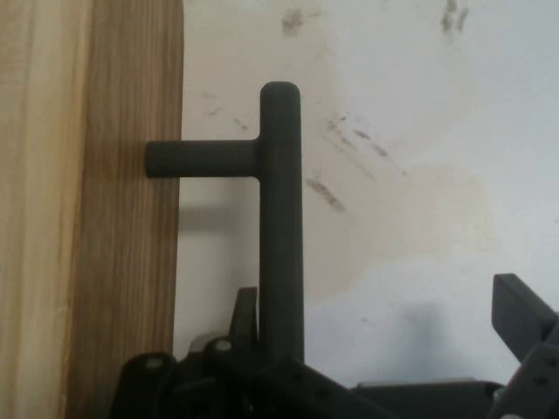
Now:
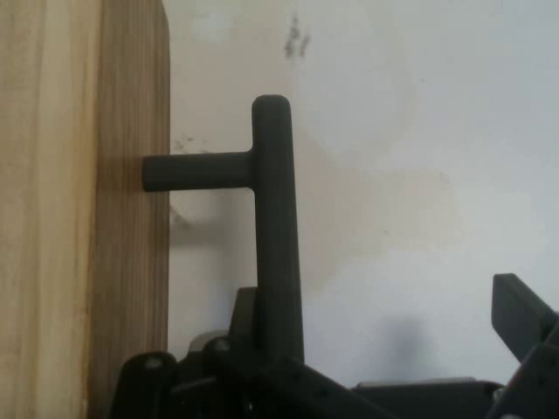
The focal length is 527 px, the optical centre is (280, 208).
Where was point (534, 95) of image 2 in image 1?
out of view
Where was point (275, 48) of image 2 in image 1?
[430, 22]
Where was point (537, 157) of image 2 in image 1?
out of view
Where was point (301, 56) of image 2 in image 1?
[459, 31]
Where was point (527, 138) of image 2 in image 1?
out of view
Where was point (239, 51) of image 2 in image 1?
[392, 25]
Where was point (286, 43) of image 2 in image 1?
[442, 17]
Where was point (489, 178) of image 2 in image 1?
out of view
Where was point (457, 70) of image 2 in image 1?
out of view
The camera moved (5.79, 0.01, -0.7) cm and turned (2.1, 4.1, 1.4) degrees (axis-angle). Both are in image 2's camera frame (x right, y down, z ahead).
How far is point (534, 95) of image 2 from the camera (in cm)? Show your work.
Same point in image 1: out of view, so can't triangulate
Estimated depth ≈ 28.6 cm
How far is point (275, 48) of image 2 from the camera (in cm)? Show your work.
Same point in image 1: (430, 22)
Lens distortion: small
Corrected for the turn = (430, 22) rotated by (-2.1, -4.1, -1.4) degrees = (384, 43)
Parallax in x = 384 − 275 = 109 px
Pixels from centre = 384 − 280 = 104 px
Depth = (focal length × move right − pixels from centre × move ahead) / parallax = (527 × 5.79 − 104 × (-0.7)) / 109 = (3051.33 − (-72.8)) / 109 = 3124.13 / 109 = 28.7 cm
